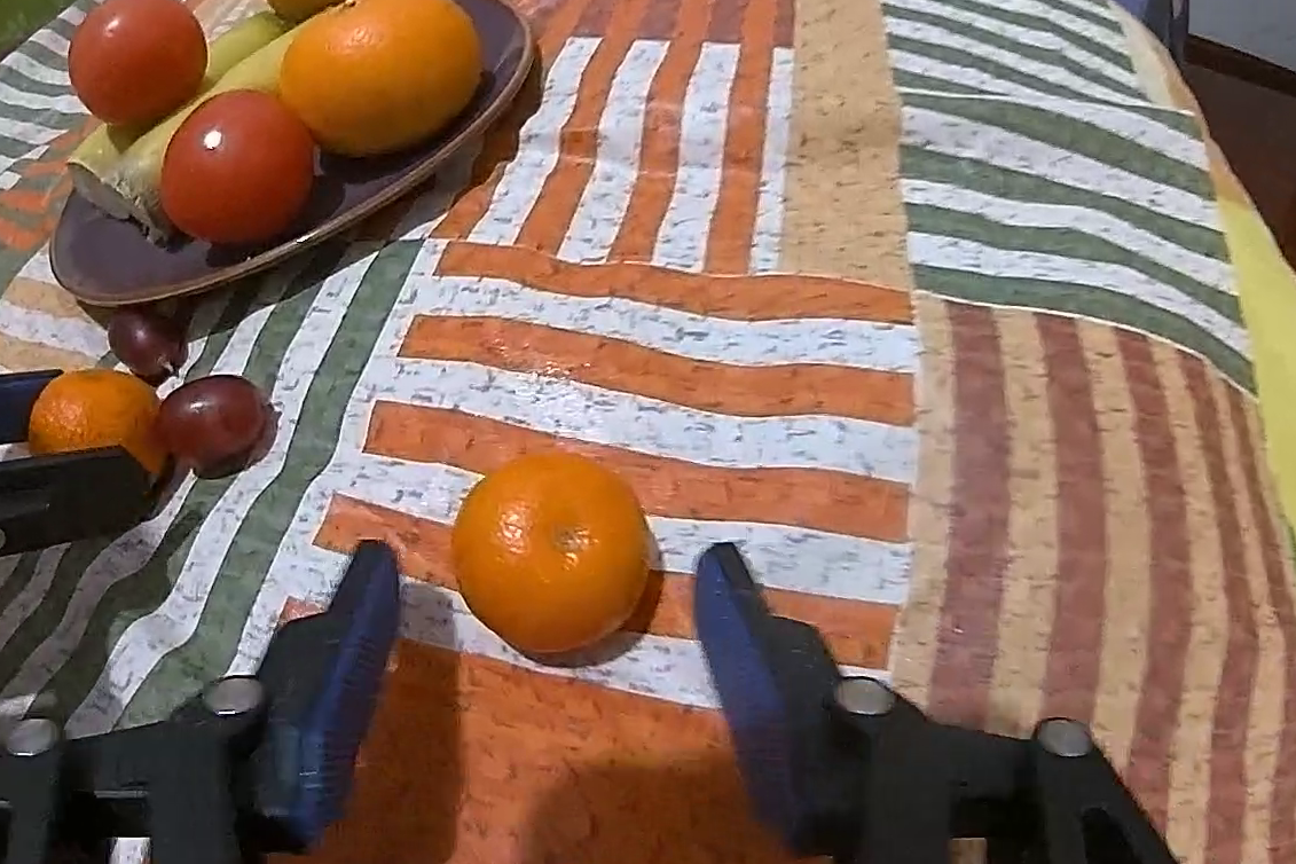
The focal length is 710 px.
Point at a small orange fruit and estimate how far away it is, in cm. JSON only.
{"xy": [552, 542], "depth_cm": 11.1}
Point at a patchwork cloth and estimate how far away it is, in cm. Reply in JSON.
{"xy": [864, 237], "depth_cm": 16.5}
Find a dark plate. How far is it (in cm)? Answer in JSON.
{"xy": [107, 262], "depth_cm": 20.8}
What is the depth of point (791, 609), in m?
0.119
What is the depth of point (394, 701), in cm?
11.7
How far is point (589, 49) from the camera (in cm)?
22.1
